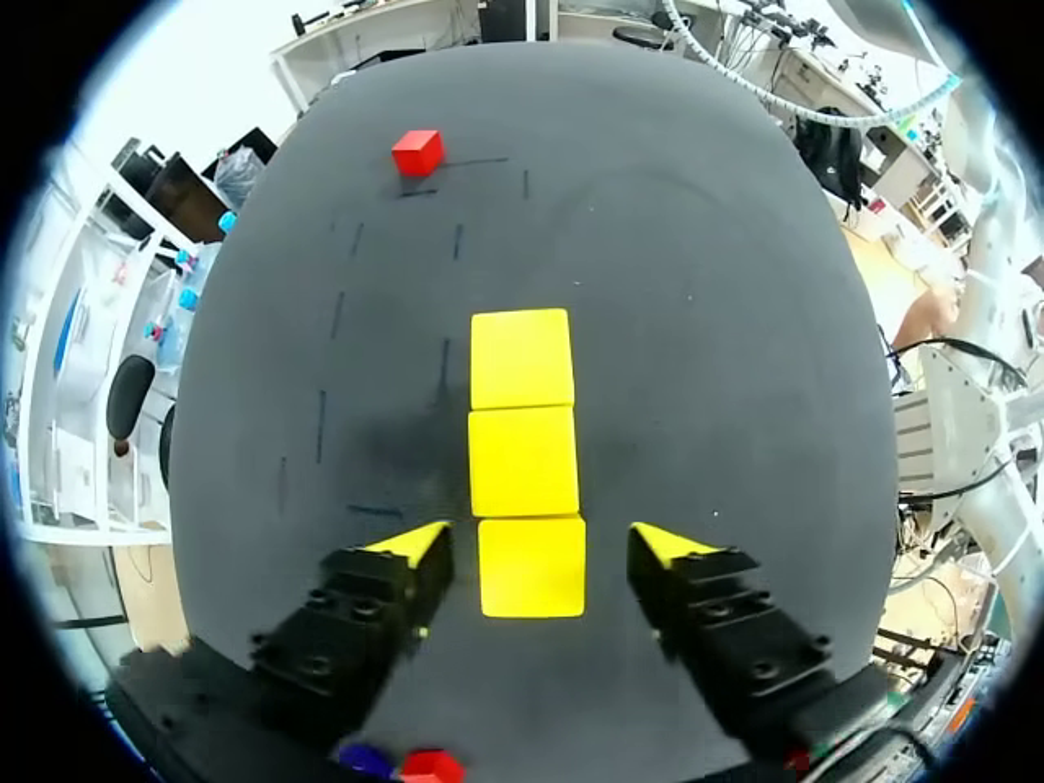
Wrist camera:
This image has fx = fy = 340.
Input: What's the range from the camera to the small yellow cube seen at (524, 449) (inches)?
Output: Along the camera's viewing axis, the small yellow cube seen at (524, 449) is 3.8 inches out.
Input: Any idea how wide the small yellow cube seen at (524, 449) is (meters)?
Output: The breadth of the small yellow cube seen at (524, 449) is about 0.030 meters.
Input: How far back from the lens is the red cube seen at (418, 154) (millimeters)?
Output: The distance from the camera to the red cube seen at (418, 154) is 207 millimeters.
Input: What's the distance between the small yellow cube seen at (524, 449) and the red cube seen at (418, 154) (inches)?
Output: Between the small yellow cube seen at (524, 449) and the red cube seen at (418, 154), the distance is 9.9 inches.
